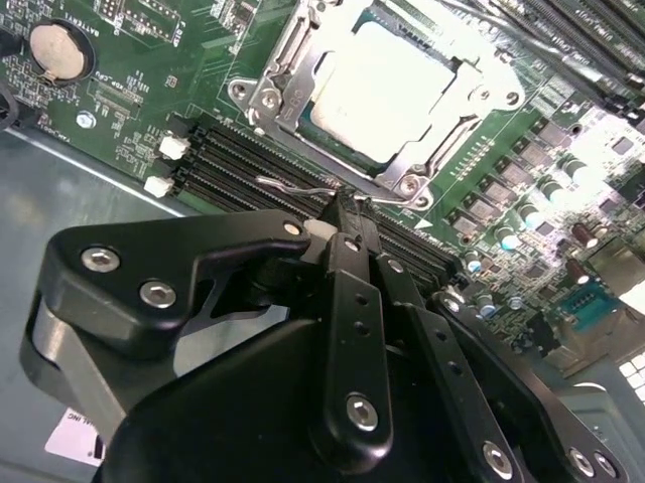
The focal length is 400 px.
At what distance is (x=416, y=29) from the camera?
143 mm

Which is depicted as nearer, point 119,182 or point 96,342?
point 96,342

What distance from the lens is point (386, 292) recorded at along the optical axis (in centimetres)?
11.0

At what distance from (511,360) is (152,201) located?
0.16 meters

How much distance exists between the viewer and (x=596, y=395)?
0.601ft

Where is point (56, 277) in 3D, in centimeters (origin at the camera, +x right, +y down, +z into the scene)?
(-4.4, 0.6, 6.5)

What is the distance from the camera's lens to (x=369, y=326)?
0.276 feet

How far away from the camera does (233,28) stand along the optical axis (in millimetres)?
149

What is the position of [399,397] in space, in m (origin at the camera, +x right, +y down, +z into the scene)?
(0.015, 0.031, 0.078)

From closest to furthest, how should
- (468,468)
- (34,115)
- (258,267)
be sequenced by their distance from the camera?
1. (468,468)
2. (258,267)
3. (34,115)

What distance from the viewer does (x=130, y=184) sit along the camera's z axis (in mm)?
184

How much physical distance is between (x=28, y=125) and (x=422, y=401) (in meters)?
0.19

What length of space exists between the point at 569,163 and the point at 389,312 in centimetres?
12.1

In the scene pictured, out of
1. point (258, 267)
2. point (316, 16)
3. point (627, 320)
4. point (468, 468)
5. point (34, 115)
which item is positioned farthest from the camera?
point (627, 320)

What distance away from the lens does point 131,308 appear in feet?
0.21

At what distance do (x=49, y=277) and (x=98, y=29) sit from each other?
128 mm

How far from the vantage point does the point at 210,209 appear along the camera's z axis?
192 mm

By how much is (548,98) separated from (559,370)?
0.14 meters

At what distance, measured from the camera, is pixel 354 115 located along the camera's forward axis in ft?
0.52

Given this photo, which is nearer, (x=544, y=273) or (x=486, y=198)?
(x=486, y=198)

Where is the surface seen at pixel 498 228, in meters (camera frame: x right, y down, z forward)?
(0.085, -0.005, 0.191)

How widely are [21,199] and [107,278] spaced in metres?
0.15

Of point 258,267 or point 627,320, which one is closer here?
point 258,267
